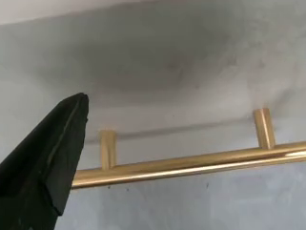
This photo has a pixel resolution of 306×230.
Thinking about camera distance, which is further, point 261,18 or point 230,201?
point 230,201

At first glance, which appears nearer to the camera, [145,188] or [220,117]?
[220,117]

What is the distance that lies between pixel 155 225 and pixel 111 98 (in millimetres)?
461

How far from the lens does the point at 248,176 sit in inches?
23.33

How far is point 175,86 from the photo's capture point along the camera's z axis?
7.41 inches

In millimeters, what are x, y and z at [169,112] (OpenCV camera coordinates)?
(12, -2, 226)

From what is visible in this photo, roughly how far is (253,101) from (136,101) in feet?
0.279

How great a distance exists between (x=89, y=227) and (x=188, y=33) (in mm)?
577

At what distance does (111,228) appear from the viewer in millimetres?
623

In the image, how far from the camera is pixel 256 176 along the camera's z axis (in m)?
0.588

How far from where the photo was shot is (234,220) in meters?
0.569

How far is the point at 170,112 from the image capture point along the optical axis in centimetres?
22.9

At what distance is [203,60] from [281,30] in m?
0.041

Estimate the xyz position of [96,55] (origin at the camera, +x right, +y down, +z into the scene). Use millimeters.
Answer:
(-26, -28, 150)

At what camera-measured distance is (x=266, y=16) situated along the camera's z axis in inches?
5.28

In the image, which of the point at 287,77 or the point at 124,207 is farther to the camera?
the point at 124,207

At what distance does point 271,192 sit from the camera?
0.573 m

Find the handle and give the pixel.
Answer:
(195, 163)
